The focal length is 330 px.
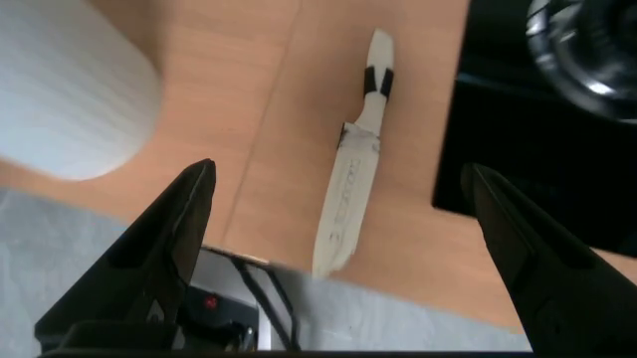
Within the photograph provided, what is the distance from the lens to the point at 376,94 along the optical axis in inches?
12.92

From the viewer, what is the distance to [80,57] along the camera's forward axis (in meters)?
0.250

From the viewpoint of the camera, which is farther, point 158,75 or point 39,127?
point 158,75

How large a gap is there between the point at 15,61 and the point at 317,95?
0.793ft

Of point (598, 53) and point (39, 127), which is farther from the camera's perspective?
point (598, 53)

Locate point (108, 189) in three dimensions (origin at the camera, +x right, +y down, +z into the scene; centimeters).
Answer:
(-21.3, 1.1, 33.1)

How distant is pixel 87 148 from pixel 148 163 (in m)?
0.057

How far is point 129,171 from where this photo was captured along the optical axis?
336 mm

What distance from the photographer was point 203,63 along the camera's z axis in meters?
0.367

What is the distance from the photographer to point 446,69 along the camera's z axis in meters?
0.351

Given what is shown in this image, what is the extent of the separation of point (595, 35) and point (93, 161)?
516 millimetres

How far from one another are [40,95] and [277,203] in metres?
0.201

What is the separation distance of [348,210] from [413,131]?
0.109 meters

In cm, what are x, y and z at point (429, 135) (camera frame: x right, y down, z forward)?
(11.6, -4.4, 33.2)

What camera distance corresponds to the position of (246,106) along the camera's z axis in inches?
13.79

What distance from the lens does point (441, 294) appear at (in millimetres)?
293

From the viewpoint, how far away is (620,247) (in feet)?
0.970

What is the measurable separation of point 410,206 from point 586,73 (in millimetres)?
228

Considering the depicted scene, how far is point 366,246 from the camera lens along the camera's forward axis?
0.307 m

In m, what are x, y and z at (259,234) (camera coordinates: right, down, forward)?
(-0.055, 0.054, 0.314)
